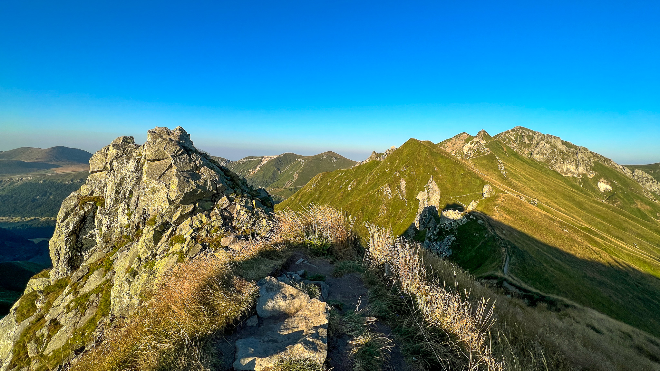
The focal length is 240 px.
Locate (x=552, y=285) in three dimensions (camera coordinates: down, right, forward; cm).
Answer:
(1772, 3947, 4306)

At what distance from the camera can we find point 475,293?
6.60 metres

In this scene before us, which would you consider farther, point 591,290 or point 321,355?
point 591,290

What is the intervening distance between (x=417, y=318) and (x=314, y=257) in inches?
162

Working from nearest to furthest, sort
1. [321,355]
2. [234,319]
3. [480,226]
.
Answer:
[321,355]
[234,319]
[480,226]

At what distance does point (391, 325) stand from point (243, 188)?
1404 cm

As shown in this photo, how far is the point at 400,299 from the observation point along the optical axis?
5.82 meters

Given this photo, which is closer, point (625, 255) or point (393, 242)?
point (393, 242)

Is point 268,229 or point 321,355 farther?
point 268,229

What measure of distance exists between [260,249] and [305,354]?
4.80 meters

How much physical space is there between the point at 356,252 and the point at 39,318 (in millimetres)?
20712

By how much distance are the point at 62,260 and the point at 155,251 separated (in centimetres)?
1143

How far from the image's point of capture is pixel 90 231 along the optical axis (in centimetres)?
1783

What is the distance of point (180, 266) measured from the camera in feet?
23.3

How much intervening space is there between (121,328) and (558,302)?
181 feet

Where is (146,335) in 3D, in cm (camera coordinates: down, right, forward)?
(271, -332, 439)

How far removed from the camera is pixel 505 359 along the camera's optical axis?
415 centimetres

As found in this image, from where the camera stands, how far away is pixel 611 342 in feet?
43.3

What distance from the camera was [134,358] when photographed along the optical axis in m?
3.96

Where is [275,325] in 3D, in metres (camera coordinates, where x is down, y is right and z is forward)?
(2.78, -1.08, 4.81)

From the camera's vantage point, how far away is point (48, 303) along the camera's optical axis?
15.7 metres

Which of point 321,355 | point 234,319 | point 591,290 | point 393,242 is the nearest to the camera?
point 321,355

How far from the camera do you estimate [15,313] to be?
16.9m
